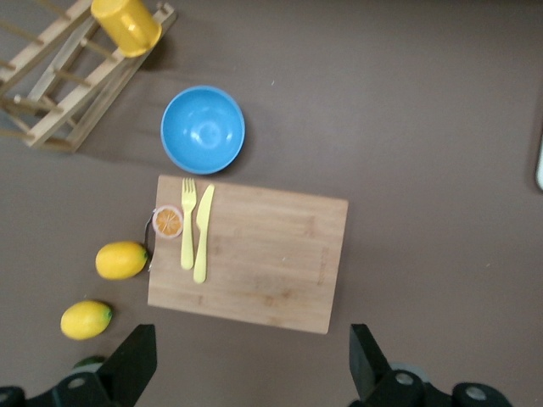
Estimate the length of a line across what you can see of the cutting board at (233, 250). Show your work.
Physical size: about 32.8 cm
Endpoints: (155, 239), (338, 267)
Apparent size = sqrt((338 - 155)^2 + (267 - 239)^2) = 185 px
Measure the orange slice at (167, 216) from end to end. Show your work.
Physical size: about 5.7 cm
Endpoints: (167, 205), (167, 237)
Apparent size = 237 - 205 = 32 px
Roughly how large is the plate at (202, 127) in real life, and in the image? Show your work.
Physical size: about 13.8 cm
Endpoints: (203, 86), (203, 174)
Apparent size = 174 - 86 = 88 px
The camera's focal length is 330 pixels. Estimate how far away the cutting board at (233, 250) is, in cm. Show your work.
Depth = focal length * physical size / apparent size = 330 * 32.8 / 185 = 58.5 cm
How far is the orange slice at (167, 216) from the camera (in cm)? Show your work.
Depth = focal length * physical size / apparent size = 330 * 5.7 / 32 = 58.8 cm
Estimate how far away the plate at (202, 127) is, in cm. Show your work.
Depth = focal length * physical size / apparent size = 330 * 13.8 / 88 = 51.8 cm
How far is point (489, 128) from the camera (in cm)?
53.0
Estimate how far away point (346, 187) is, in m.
0.559
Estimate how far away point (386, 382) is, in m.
0.104
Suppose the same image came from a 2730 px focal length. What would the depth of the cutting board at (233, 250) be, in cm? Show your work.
Depth = focal length * physical size / apparent size = 2730 * 32.8 / 185 = 484.0 cm
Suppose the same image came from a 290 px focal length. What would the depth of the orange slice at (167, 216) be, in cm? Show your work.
Depth = focal length * physical size / apparent size = 290 * 5.7 / 32 = 51.7 cm
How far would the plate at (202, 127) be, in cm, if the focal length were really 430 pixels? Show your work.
Depth = focal length * physical size / apparent size = 430 * 13.8 / 88 = 67.4 cm
